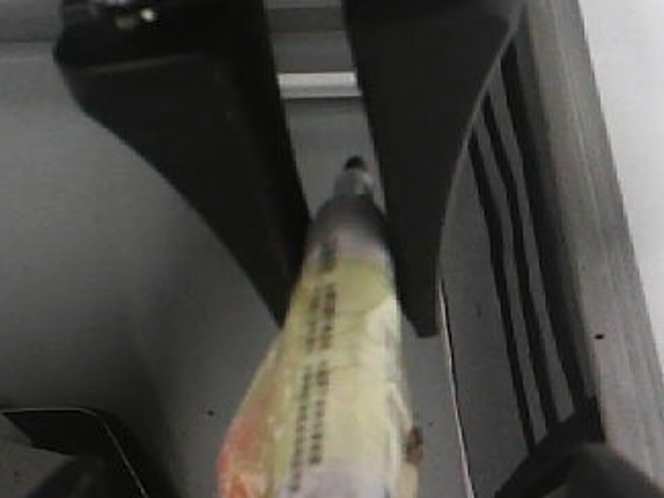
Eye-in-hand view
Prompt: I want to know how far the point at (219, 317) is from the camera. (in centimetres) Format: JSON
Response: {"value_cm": 118.5}

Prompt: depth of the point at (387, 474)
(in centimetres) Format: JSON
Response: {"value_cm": 12.1}

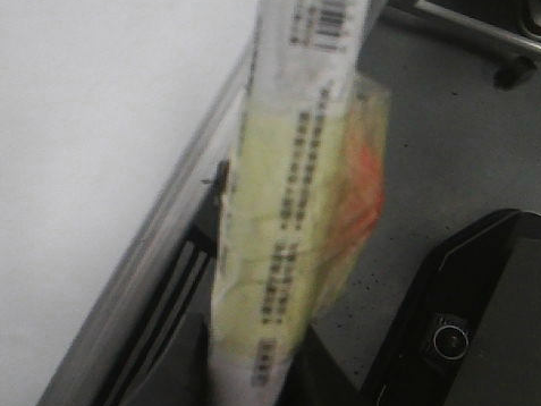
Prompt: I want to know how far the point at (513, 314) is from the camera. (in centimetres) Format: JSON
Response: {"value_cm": 75.1}

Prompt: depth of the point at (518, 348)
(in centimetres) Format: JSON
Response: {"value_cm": 70.4}

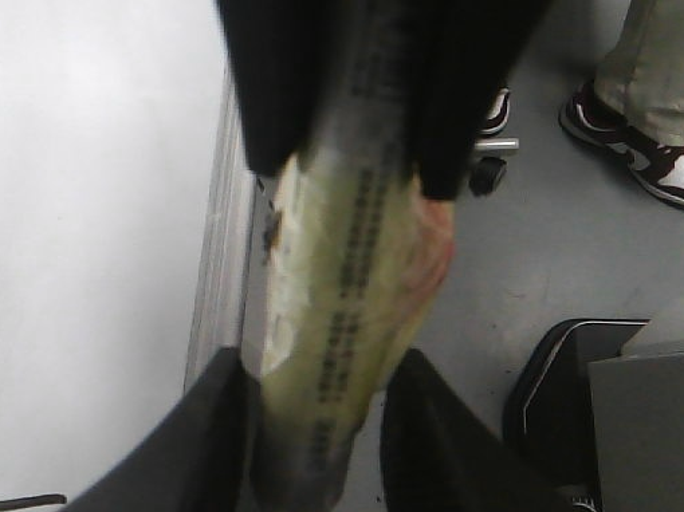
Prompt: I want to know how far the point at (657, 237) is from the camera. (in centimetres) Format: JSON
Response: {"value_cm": 109.4}

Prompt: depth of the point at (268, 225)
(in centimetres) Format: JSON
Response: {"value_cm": 9.6}

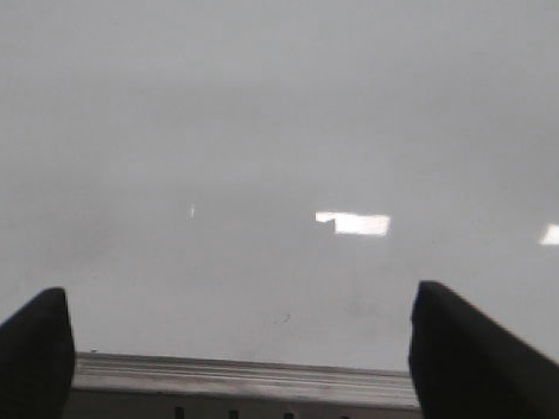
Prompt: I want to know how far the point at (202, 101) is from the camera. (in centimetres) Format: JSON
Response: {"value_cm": 30.2}

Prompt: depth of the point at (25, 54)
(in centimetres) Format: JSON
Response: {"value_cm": 29.7}

